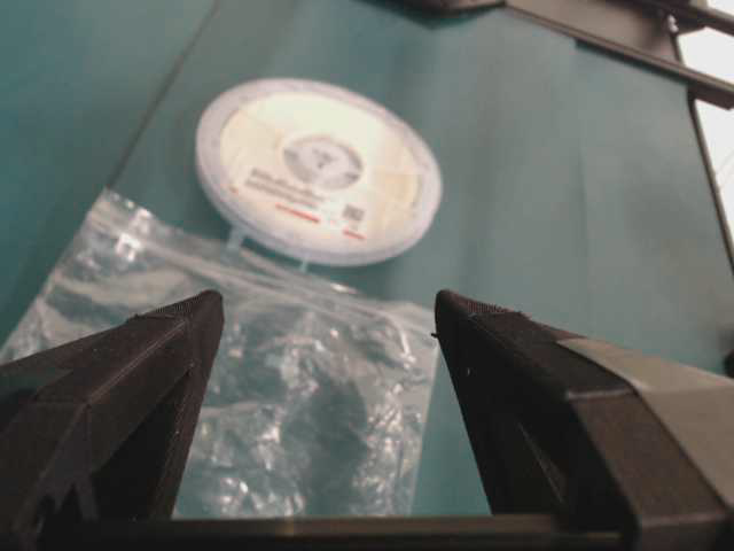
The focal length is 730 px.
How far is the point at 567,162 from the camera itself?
593 mm

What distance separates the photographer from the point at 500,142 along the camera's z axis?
0.587 m

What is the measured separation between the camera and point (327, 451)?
376mm

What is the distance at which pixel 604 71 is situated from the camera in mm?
702

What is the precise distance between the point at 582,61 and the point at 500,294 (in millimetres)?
336

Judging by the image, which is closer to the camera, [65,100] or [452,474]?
[452,474]

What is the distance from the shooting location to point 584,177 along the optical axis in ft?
1.923

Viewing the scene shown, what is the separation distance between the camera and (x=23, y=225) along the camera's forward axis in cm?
41.8

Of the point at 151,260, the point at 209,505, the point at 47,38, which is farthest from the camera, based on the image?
the point at 47,38

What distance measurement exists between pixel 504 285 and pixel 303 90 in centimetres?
21.3

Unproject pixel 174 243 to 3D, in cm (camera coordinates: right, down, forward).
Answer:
(-10.7, -1.6, 43.6)

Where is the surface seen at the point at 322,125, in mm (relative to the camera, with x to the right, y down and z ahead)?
(-23, -106, 534)

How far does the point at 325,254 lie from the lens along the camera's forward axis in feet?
1.507

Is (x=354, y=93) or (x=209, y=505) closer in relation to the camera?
(x=209, y=505)

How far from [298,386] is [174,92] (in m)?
0.250

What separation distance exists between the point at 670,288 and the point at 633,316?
0.050m

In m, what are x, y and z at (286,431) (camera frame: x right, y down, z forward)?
(-0.035, 0.083, 0.378)

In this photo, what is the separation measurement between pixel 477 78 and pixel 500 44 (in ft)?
0.233

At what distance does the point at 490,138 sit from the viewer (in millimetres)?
587

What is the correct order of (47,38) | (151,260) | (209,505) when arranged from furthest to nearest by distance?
(47,38) → (151,260) → (209,505)

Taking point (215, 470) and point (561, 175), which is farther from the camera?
point (561, 175)

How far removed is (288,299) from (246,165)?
0.107 m

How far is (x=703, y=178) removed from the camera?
2.064 feet
